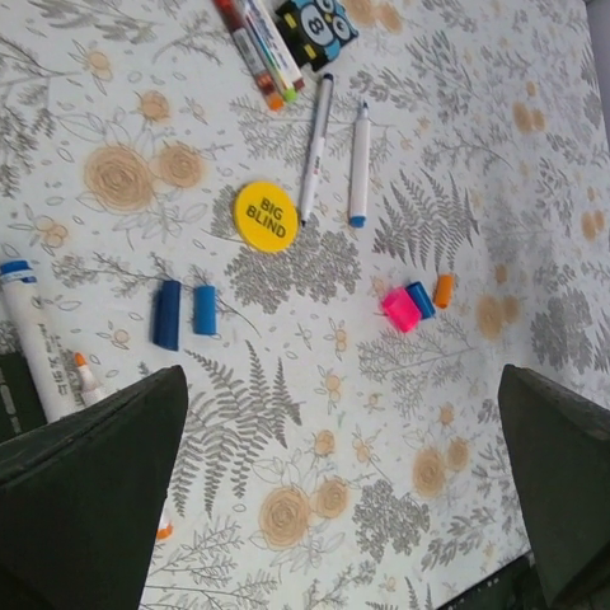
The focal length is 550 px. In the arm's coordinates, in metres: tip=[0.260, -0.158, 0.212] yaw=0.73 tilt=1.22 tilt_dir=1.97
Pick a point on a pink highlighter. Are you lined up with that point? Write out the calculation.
Pink highlighter: at (399, 308)
Going straight down, the gripper lands at: (103, 404)
Offset right in the picture ≈ 0.219 m
Offset up in the picture ≈ 0.084 m
Picture right, in the arm's axes = (cos(yaw), sin(yaw)) = (cos(0.73), sin(0.73)) = (0.745, 0.667)
Picture up, in the arm's axes = (-sin(yaw), cos(yaw)) = (-0.667, 0.745)
Move = offset right × picture right + offset up × picture up = 0.219 × (0.745, 0.667) + 0.084 × (-0.667, 0.745) = (0.107, 0.209) m
Target = tip + move = (0.260, -0.158) + (0.107, 0.209) = (0.367, 0.051) m
Length of the move = √(0.107² + 0.209²) = 0.235 m
Lined up (within 0.02 m)? 0.235 ≥ 0.02, so no
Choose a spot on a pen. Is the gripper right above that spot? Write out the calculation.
Pen: at (310, 184)
Going straight down, the gripper lands at: (103, 404)
Offset right in the picture ≈ 0.129 m
Offset up in the picture ≈ 0.165 m
Picture right, in the arm's axes = (cos(yaw), sin(yaw)) = (cos(0.73), sin(0.73)) = (0.745, 0.667)
Picture up, in the arm's axes = (-sin(yaw), cos(yaw)) = (-0.667, 0.745)
Move = offset right × picture right + offset up × picture up = 0.129 × (0.745, 0.667) + 0.165 × (-0.667, 0.745) = (-0.014, 0.209) m
Target = tip + move = (0.260, -0.158) + (-0.014, 0.209) = (0.246, 0.051) m
Length of the move = √((-0.014)² + 0.209²) = 0.209 m
Lined up (within 0.02 m)? 0.209 ≥ 0.02, so no
